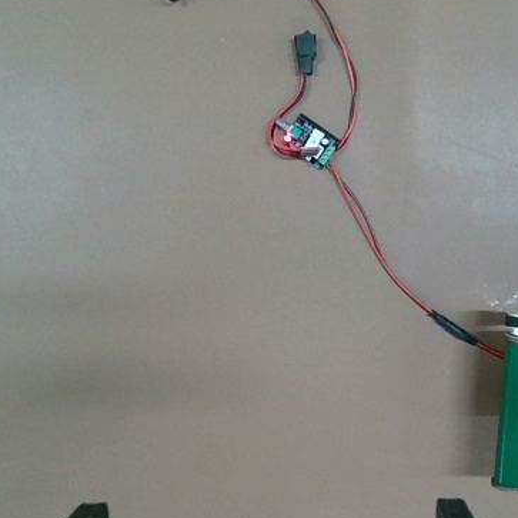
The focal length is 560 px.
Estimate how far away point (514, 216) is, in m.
0.58
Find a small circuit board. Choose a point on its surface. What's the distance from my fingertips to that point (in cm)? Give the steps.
Where the fingertips would meet: pixel (276, 513), depth ~ 16.4 cm
Small circuit board: pixel (314, 140), depth ~ 54.9 cm
Forward = object depth - fingertip depth = 54.9 - 16.4 = 38.5 cm
Right of the fingertips ~ 1.4 cm
Down from the fingertips ~ -22.5 cm
Total distance = sqrt(forward**2 + right**2 + down**2) = sqrt(38.5**2 + 1.4**2 + (-22.5)**2) = 44.6 cm
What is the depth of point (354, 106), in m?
0.56
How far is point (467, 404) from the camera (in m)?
0.61
